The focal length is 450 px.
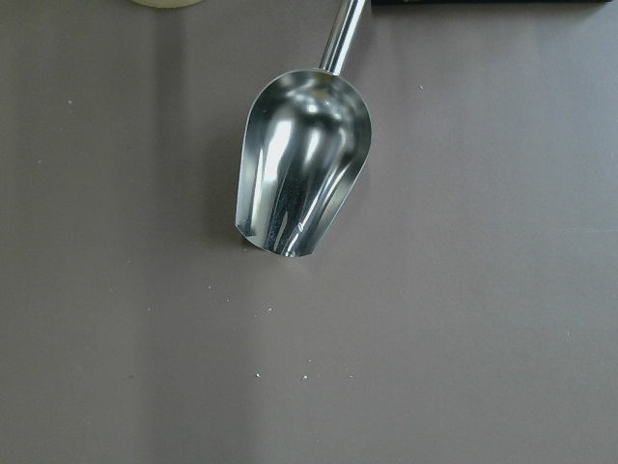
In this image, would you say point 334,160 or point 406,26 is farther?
point 406,26

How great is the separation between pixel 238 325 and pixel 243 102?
0.620 ft

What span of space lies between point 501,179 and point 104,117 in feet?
1.123

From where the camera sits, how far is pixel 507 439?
0.368m

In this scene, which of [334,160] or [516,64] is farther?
[516,64]

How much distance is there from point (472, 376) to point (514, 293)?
0.077 m

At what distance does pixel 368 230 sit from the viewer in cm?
37.7

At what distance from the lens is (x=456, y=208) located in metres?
0.376

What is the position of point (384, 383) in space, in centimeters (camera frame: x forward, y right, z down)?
(37.2, 6.2, 12.7)

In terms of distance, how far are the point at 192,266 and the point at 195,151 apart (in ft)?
0.322

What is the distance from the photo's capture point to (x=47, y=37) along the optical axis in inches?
15.21

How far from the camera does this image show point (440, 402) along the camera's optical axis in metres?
0.370

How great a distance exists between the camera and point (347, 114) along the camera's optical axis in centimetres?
33.8

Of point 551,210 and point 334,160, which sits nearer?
point 334,160

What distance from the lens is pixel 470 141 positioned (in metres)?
0.378

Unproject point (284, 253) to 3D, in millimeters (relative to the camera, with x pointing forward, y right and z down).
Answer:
(356, -21, 18)

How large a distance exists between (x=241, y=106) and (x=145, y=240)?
0.460 feet

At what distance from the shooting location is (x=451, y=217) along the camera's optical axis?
37.6 centimetres

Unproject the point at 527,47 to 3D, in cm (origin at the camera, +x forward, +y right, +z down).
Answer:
(38.1, 18.6, -15.6)

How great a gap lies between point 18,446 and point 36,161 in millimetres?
241

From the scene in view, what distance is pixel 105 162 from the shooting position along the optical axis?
38.2cm
